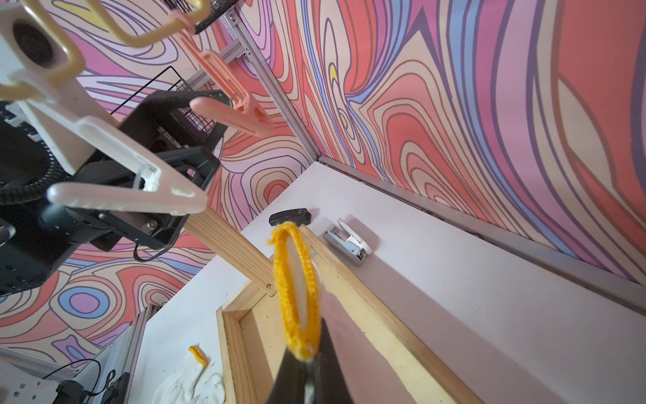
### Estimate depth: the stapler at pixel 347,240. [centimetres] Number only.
41.4

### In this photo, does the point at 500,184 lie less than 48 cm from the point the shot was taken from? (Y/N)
Y.

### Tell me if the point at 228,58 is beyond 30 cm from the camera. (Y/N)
Y.

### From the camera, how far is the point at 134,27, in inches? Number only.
21.0

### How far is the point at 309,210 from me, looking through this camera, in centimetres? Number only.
59.7

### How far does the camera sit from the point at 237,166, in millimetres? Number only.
725

